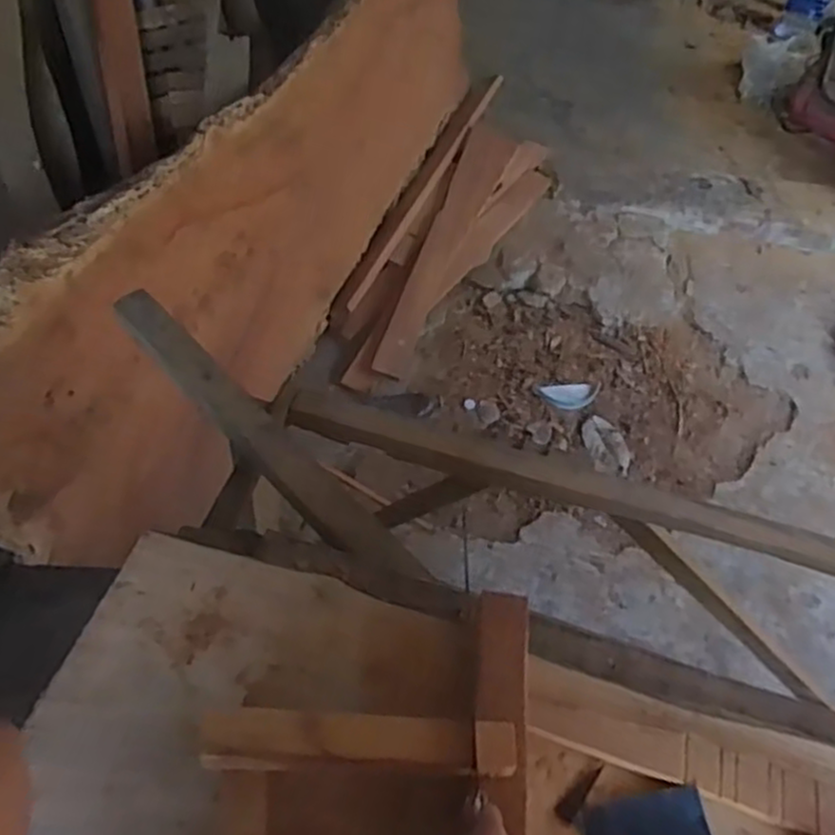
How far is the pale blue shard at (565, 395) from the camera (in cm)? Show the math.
Edge pixels: (534, 393), (597, 391)
True size ≈ 14.9 cm
Apparent size = √((597 − 534)² + (393 − 391)²) = 63 px
Focal length ≈ 750 px
Distance from the camera = focal length × true size ÷ apparent size = 750 × 14.9 ÷ 63 = 177.4 cm
